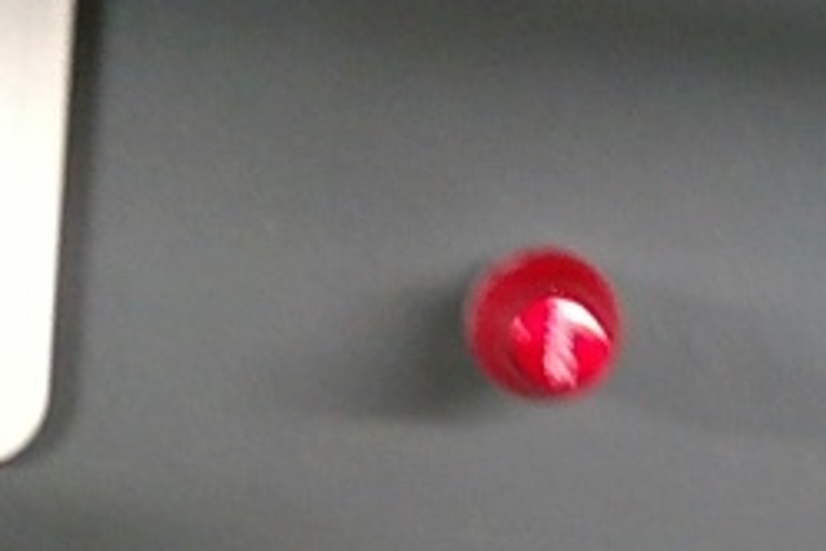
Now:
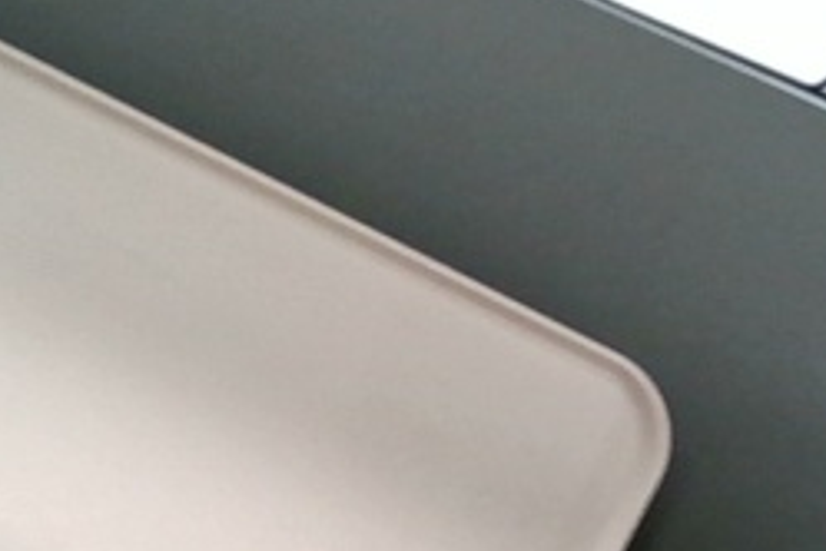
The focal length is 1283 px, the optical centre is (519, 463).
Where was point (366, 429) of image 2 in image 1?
out of view
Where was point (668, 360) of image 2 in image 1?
out of view
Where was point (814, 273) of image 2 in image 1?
out of view
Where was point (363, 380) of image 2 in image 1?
out of view
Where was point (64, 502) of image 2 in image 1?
out of view
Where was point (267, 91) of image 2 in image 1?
out of view
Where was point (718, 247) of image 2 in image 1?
out of view
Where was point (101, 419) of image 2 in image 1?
out of view
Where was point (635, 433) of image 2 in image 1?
out of view
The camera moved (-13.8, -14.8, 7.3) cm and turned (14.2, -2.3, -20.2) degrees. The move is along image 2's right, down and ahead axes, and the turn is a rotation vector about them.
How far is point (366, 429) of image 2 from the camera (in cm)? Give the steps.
Same point in image 1: out of view, so can't triangulate
Depth by eye ≈ 49.4 cm
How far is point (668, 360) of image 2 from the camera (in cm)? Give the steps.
Same point in image 1: out of view, so can't triangulate
Depth by eye ≈ 49.6 cm
